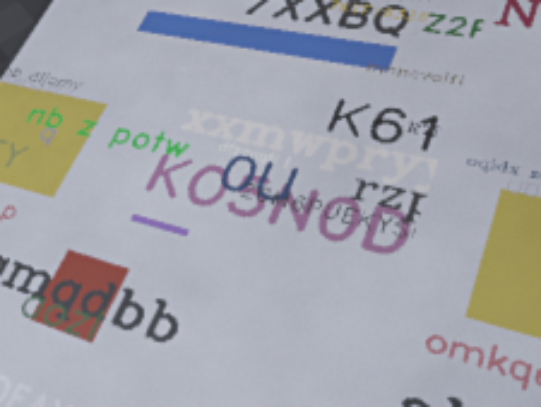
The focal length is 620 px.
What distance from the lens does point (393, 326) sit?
0.579ft

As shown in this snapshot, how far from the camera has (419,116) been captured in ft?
0.711

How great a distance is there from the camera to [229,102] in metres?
0.225

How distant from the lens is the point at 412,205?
0.198m

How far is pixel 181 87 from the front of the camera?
0.757 feet

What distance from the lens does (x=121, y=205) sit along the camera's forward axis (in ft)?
0.667
